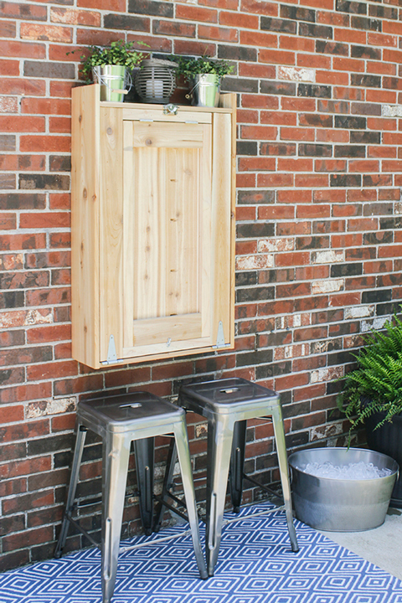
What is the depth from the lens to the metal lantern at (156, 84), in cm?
282.8
